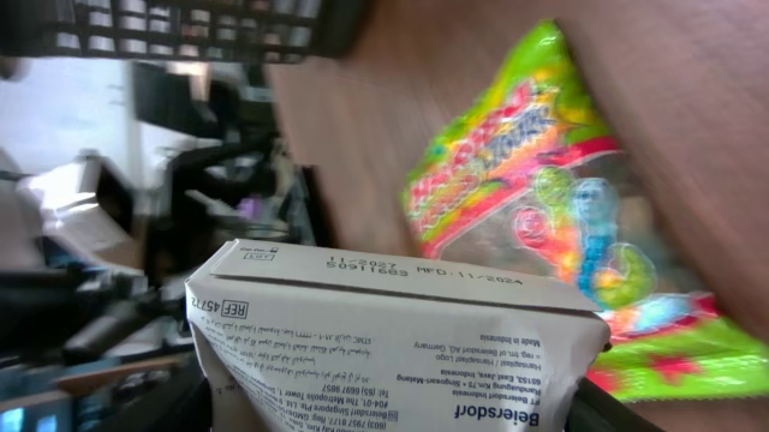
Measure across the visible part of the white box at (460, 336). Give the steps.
Physical size: about 7.4 cm
Edges: (194, 336), (608, 336)
Size in pixels = 608 - 194 = 414 px
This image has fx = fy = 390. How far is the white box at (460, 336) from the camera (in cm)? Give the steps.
Depth = focal length * physical size / size in pixels = 390 * 7.4 / 414 = 7.0 cm
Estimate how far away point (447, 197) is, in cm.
22.1
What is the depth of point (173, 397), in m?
0.06
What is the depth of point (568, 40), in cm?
19.3
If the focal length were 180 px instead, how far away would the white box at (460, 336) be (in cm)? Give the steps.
Depth = focal length * physical size / size in pixels = 180 * 7.4 / 414 = 3.2 cm
